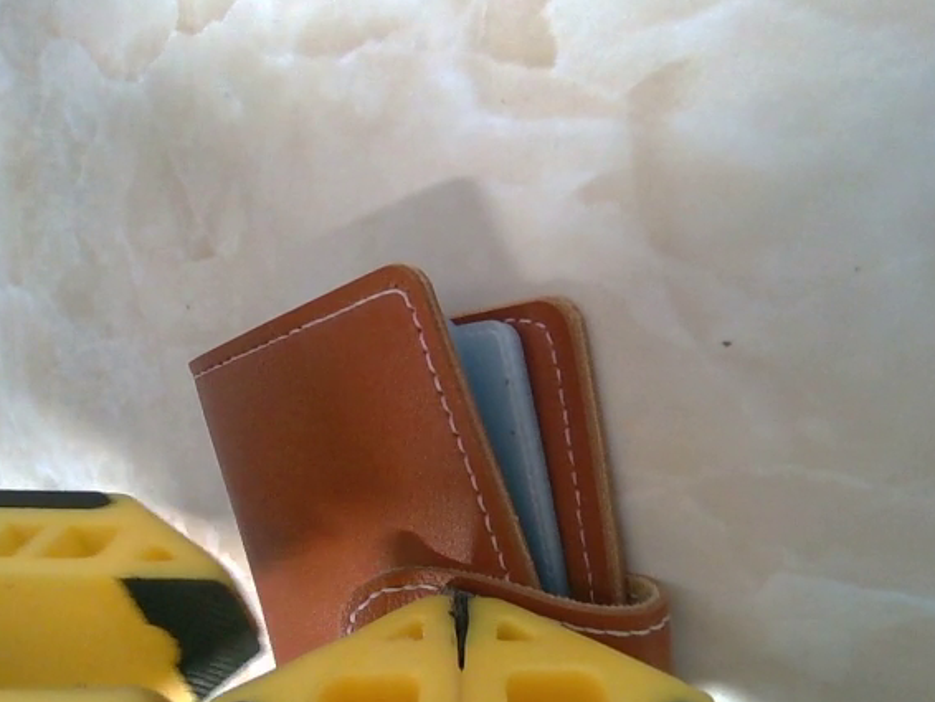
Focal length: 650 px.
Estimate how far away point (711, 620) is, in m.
0.09
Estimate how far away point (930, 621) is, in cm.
7.2
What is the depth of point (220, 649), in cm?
10.1
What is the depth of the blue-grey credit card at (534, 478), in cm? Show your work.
True size ≈ 3.8 cm
Opposite edges: (480, 322), (566, 567)
Apparent size = sqrt((566 - 480)^2 + (567 - 322)^2) = 260 px
Depth = focal length * true size / apparent size = 650 * 3.8 / 260 = 9.5 cm
